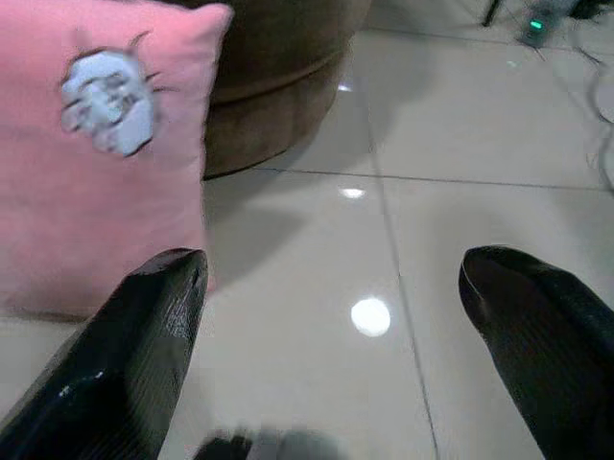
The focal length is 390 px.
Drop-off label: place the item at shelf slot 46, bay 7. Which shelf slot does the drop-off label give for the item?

The label gives shelf slot 46.

Depth to point (495, 263), please. (in cm) Just the number.

8.6

Can you tell how far the pillow at (95, 153) is from the camera (cm)? Just the number.

33.9

So how far away from us is point (33, 324) in this picture (cm)? Just the number.

49.6

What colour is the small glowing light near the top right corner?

Green

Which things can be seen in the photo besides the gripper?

Pink pillow, brown rounded furniture, tiled floor, cables

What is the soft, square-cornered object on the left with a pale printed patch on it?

A pillow

